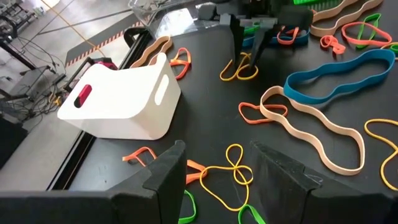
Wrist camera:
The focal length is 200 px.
Is the distance from the camera to the spot at 311,15 greater than the distance to the spot at 223,31?
a) Yes
b) No
b) No

Depth estimate for the spot at 184,29, please.
a) 24 centimetres
b) 52 centimetres
b) 52 centimetres

What depth does the camera see the spot at 12,79 at?
a) 158 centimetres
b) 280 centimetres
c) 495 centimetres
b) 280 centimetres

Please determine how far apart the spot at 12,79 and the spot at 339,174 are.
a) 188 centimetres
b) 385 centimetres
b) 385 centimetres

Estimate the camera's range to the spot at 20,165.
a) 273 centimetres
b) 187 centimetres
c) 128 centimetres
b) 187 centimetres

From where this photo was taken, how far away is the spot at 339,174?
a) 10 centimetres
b) 22 centimetres
b) 22 centimetres

How far is the spot at 11,33 from where the picture was taken?
a) 254 centimetres
b) 422 centimetres
a) 254 centimetres

What's the spatial distance between the spot at 184,29 and the spot at 223,31?
a) 11 centimetres
b) 6 centimetres
a) 11 centimetres

